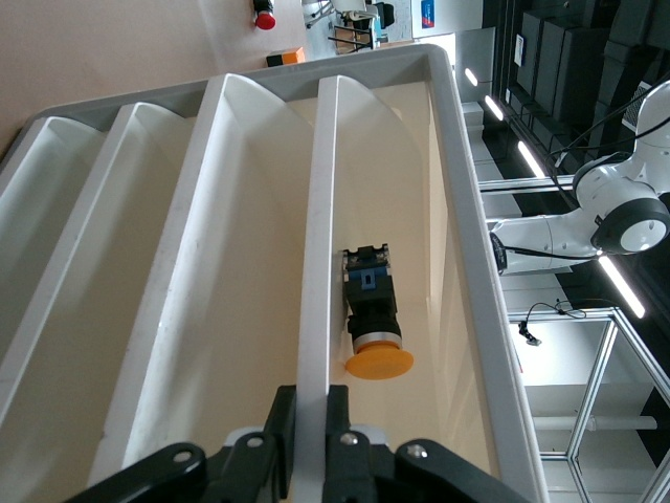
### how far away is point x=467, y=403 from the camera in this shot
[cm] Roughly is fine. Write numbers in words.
Eighteen centimetres

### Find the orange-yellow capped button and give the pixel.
x=374, y=325

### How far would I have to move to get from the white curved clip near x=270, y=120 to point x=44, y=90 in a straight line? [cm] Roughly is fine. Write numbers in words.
Not in this picture

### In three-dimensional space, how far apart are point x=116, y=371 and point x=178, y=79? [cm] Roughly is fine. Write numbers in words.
Thirty-nine centimetres

